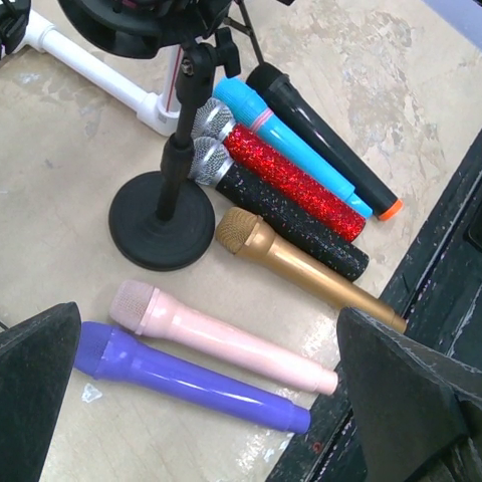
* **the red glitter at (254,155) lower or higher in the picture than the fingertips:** higher
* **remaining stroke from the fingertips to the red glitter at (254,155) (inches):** 12.3
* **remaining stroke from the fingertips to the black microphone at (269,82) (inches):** 15.8
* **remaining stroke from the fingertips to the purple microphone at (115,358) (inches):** 3.5
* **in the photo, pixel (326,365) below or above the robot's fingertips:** below
